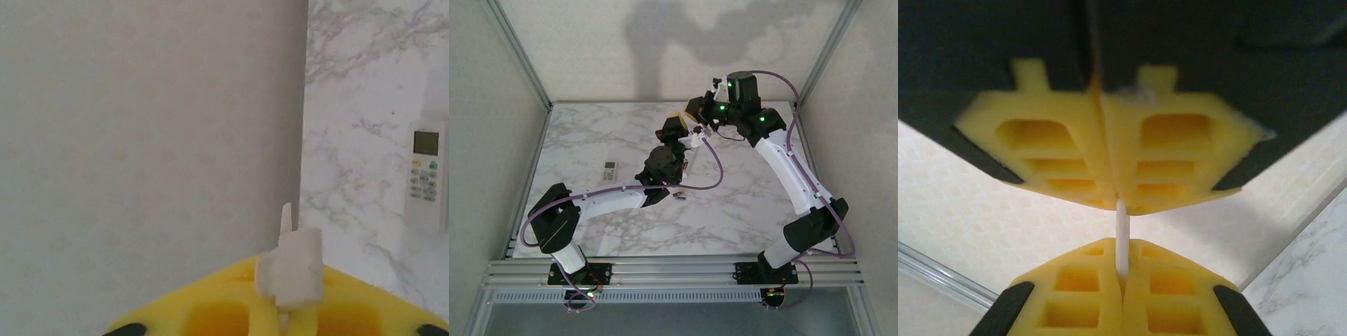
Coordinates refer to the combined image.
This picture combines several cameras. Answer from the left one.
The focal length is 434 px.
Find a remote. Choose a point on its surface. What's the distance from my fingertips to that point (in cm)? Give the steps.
Where the fingertips would meet: at (283, 279), depth: about 9.3 cm
Remote: at (429, 175), depth: about 49.8 cm
Forward = object depth - fingertip depth = 49.8 - 9.3 = 40.5 cm
Right of the fingertips: about 17.2 cm
Down from the fingertips: about 3.6 cm
Distance = sqrt(forward^2 + right^2 + down^2) = sqrt(40.5^2 + 17.2^2 + 3.6^2) = 44.1 cm
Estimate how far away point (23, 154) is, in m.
0.611
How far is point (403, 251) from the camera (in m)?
0.544
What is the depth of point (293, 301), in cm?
6.9
